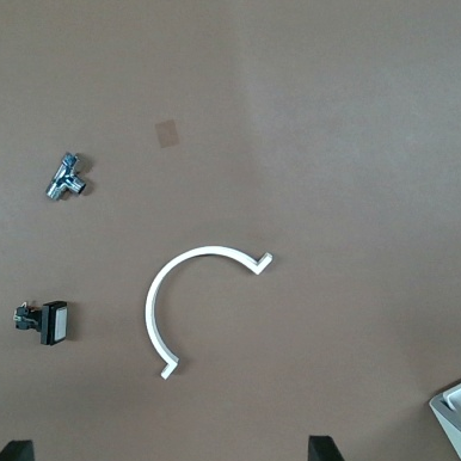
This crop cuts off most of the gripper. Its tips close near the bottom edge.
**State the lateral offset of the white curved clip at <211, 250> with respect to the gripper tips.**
right 2.0 centimetres

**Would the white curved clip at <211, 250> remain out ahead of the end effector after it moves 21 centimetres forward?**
yep

